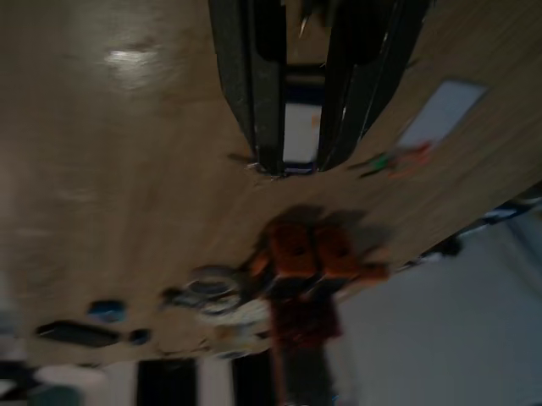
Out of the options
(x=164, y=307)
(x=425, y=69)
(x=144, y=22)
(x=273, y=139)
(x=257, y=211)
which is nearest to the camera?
(x=273, y=139)

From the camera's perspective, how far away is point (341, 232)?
526 millimetres

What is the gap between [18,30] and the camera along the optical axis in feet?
0.71

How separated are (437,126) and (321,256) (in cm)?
22.9

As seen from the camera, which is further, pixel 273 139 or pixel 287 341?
pixel 287 341

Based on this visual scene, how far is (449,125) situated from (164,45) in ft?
1.00

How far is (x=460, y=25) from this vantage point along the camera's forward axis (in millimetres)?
270

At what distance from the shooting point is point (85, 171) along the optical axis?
336 millimetres

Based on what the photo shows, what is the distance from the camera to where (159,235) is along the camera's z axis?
1.519ft

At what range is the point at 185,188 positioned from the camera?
38.6 cm

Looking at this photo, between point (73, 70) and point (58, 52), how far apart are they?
0.01 metres

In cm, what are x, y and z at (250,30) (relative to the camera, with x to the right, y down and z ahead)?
(-0.4, -3.4, 6.3)

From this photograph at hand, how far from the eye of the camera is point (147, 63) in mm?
250

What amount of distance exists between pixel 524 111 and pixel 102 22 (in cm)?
42.5

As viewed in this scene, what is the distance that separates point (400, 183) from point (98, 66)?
375mm

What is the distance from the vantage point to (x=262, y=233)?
1.671 feet

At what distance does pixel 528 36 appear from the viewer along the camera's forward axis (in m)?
0.29

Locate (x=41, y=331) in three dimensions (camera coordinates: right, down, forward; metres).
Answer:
(-0.497, 0.267, 0.722)

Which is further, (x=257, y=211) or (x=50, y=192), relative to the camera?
(x=257, y=211)

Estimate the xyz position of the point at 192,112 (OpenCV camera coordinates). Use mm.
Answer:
(-69, -86, 298)

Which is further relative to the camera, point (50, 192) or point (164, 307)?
point (164, 307)

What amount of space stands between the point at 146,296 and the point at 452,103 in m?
0.59

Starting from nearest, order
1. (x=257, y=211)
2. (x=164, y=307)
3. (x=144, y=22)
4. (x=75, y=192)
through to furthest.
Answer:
(x=144, y=22) < (x=75, y=192) < (x=257, y=211) < (x=164, y=307)
